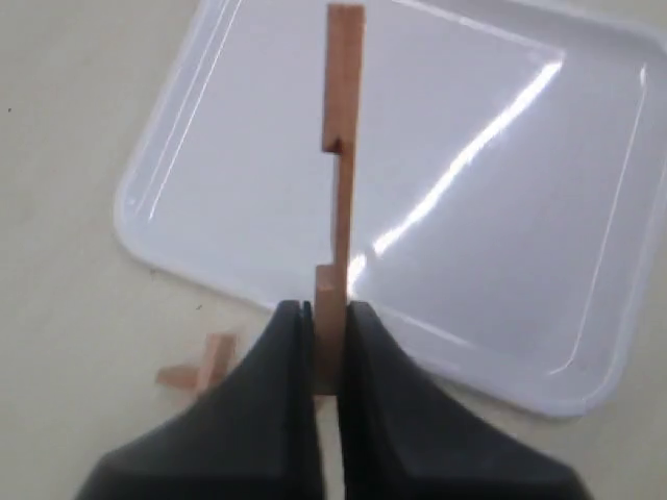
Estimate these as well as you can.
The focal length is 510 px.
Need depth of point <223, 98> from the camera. About 28.1 centimetres
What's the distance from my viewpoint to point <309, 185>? About 26.7 centimetres
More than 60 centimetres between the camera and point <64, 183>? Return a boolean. False
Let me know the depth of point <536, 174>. About 25.8 centimetres
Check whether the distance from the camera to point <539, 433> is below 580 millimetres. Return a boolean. True
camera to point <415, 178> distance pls About 26.3 centimetres
